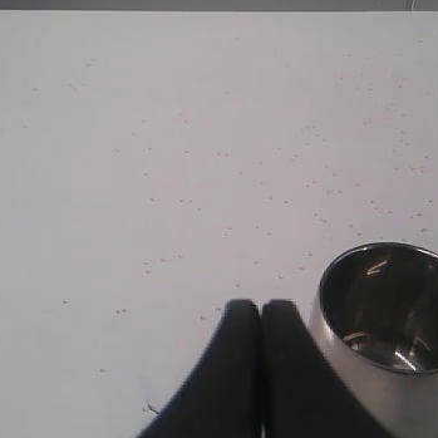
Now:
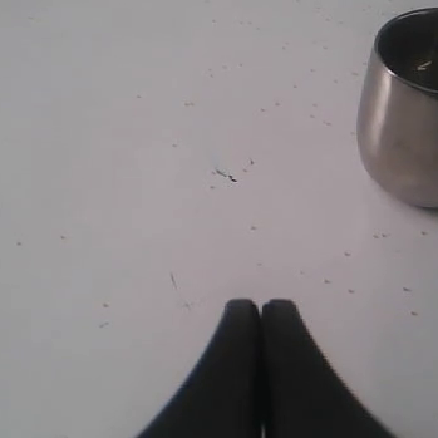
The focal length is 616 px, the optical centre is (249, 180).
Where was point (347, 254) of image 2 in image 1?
out of view
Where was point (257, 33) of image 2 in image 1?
[200, 215]
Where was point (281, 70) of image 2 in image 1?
[225, 265]
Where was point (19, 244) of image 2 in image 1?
out of view
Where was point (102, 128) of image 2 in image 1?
[24, 350]
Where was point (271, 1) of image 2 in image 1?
[215, 175]
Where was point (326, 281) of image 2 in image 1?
out of view
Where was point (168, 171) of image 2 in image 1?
[96, 411]
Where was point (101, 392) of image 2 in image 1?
out of view
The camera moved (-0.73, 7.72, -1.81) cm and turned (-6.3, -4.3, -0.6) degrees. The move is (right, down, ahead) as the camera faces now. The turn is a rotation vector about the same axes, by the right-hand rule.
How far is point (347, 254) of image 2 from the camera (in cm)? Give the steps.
Match in image 1: out of view, so can't triangulate
Estimated depth ≈ 27.4 cm
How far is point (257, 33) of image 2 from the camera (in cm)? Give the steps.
Match in image 1: (200, 215)
Lens distortion: small
With the camera's turn undone = (200, 215) rotated by (6.3, 4.3, 0.6) degrees = (246, 147)
Parallax in y = 147 − 33 = 114 px
Pixels from centre = 147 − 180 = -33 px
Depth = (focal length × move down − pixels from centre × move ahead) / parallax = (616 × 7.72 − (-33) × (-1.81)) / 114 = (4755.52 − 59.73) / 114 = 4695.79 / 114 = 41.2 cm
